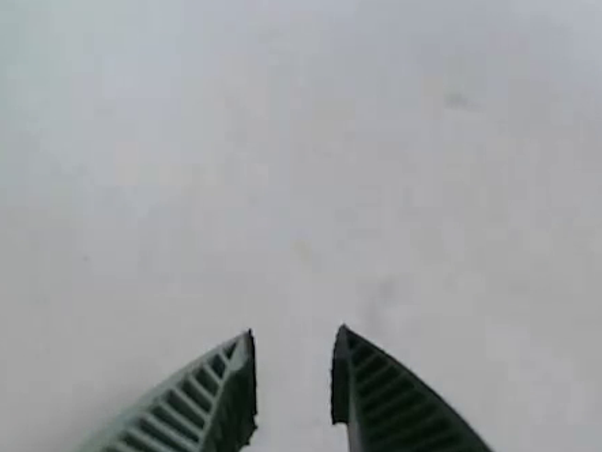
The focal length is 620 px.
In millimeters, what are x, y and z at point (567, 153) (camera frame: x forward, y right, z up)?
(172, 72, 20)

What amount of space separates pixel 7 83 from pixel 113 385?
85 mm

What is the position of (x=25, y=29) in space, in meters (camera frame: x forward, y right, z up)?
(0.165, -0.075, 0.053)

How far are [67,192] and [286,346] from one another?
0.230 feet

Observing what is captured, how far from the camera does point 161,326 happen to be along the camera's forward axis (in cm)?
15.9

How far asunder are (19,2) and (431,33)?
4.46 inches

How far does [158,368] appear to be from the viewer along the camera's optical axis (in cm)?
15.7

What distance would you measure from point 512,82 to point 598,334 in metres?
0.07

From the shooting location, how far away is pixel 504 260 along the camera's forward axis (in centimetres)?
16.7

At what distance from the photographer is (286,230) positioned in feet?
0.54

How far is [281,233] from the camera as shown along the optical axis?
0.16 metres

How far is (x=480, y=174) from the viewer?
0.557ft

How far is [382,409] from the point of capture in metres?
0.10

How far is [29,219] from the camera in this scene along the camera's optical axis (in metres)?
0.16

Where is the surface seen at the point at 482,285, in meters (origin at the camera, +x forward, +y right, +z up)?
(0.166, 0.048, -0.016)

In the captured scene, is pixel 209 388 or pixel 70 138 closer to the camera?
pixel 209 388

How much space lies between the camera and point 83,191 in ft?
0.53

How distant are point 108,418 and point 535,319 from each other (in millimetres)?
113

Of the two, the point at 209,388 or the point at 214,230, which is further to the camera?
the point at 214,230

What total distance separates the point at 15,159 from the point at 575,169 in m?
0.15
